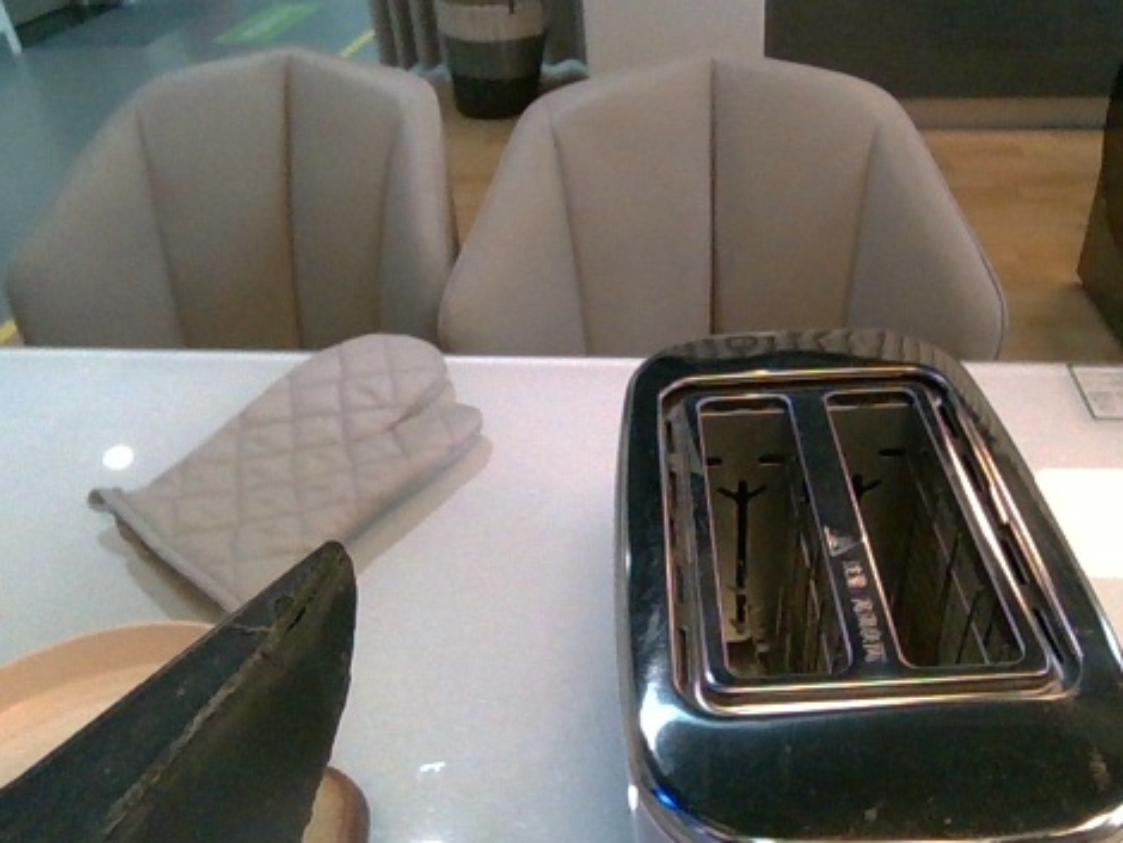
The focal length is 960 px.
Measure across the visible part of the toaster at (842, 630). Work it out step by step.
True size ~ 15.3 cm
Endpoints: (620, 630), (1109, 630)
Size in pixels = 1109 - 620 = 489 px
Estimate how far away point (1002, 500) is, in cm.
35.1
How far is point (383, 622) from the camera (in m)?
0.55
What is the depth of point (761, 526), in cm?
44.1
